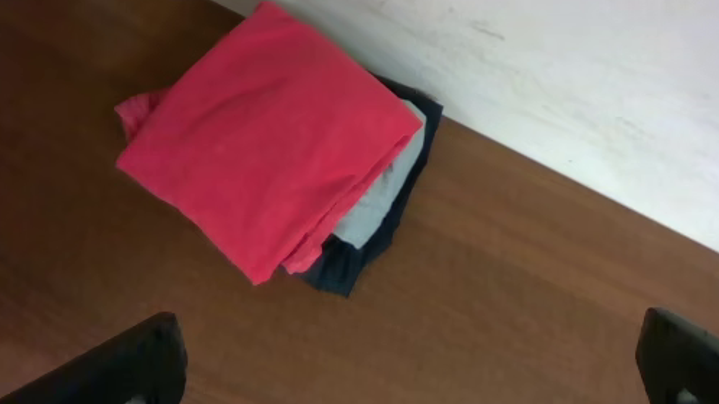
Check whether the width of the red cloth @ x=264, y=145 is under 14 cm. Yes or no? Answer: no
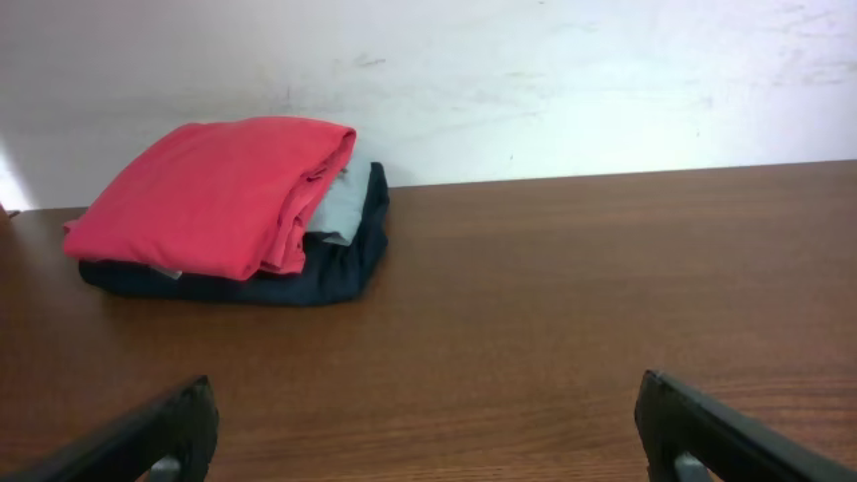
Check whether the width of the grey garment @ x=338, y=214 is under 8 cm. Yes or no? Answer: yes
